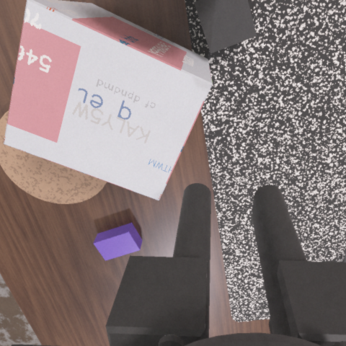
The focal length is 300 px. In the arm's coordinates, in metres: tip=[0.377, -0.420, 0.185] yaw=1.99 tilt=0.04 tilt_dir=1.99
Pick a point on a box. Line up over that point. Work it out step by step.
Box: pixel (103, 95)
Spot straight below the gripper: (217, 121)
Error right in the image ≈ -0.060 m
Error up in the image ≈ 0.041 m
Image right, in the arm's axes = (cos(yaw), sin(yaw)) = (cos(1.99), sin(1.99)) = (-0.407, 0.913)
Image up, in the arm's axes = (-sin(yaw), cos(yaw)) = (-0.913, -0.407)
Move = error right * image right + error up * image up = -0.060 * (-0.407, 0.913) + 0.041 * (-0.913, -0.407) = (-0.013, -0.071) m
Goal = tip + move = (0.377, -0.420) + (-0.013, -0.071) = (0.364, -0.491) m
Length of the move = sqrt((-0.013)^2 + (-0.071)^2) = 0.072 m
Lined up before the move (within 0.02 m)? 0.072 >= 0.02, so no
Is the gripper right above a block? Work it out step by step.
Block: pixel (118, 241)
Spot straight below the gripper: (217, 121)
Error right in the image ≈ -0.089 m
Error up in the image ≈ -0.111 m
Image right, in the arm's axes = (cos(yaw), sin(yaw)) = (cos(1.99), sin(1.99)) = (-0.407, 0.913)
Image up, in the arm's axes = (-sin(yaw), cos(yaw)) = (-0.913, -0.407)
Move = error right * image right + error up * image up = -0.089 * (-0.407, 0.913) + (-0.111) * (-0.913, -0.407) = (0.138, -0.036) m
Goal = tip + move = (0.377, -0.420) + (0.138, -0.036) = (0.515, -0.456) m
Length of the move = sqrt(0.138^2 + (-0.036)^2) = 0.143 m
Lined up (within 0.02 m)? 0.143 >= 0.02, so no
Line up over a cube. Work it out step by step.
Cube: pixel (225, 22)
Spot straight below the gripper: (217, 121)
Error right in the image ≈ 0.000 m
Error up in the image ≈ 0.071 m
Image right, in the arm's axes = (cos(yaw), sin(yaw)) = (cos(1.99), sin(1.99)) = (-0.407, 0.913)
Image up, in the arm's axes = (-sin(yaw), cos(yaw)) = (-0.913, -0.407)
Move = error right * image right + error up * image up = 0.000 * (-0.407, 0.913) + 0.071 * (-0.913, -0.407) = (-0.065, -0.029) m
Goal = tip + move = (0.377, -0.420) + (-0.065, -0.029) = (0.312, -0.449) m
Length of the move = sqrt((-0.065)^2 + (-0.029)^2) = 0.071 m
Lined up before the move (within 0.02 m)? 0.071 >= 0.02, so no
